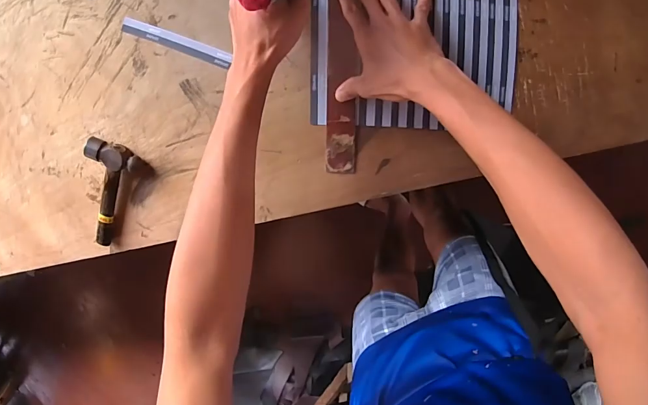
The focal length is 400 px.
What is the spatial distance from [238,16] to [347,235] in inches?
41.21

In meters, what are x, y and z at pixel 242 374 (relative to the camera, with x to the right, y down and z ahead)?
(-0.328, 0.694, 1.489)

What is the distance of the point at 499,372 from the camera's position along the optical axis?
1.224ft

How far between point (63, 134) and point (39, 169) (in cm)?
8.5

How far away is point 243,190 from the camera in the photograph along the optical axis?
345 millimetres

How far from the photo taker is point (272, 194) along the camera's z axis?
511mm

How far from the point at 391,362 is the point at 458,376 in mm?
147

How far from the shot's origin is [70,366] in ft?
5.787

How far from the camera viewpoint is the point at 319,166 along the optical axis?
19.25 inches

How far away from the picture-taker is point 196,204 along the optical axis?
1.056 feet

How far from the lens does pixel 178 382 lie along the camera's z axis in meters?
0.262

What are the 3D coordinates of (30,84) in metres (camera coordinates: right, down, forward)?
(-0.442, -0.180, 0.465)

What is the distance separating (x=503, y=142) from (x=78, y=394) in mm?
2531

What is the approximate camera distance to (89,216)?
54.0 cm

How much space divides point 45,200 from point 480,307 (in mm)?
701

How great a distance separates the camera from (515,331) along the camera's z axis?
48.0 cm

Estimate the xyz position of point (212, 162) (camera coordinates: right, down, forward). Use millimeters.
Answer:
(-94, -34, 329)

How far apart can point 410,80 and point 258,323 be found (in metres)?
1.297
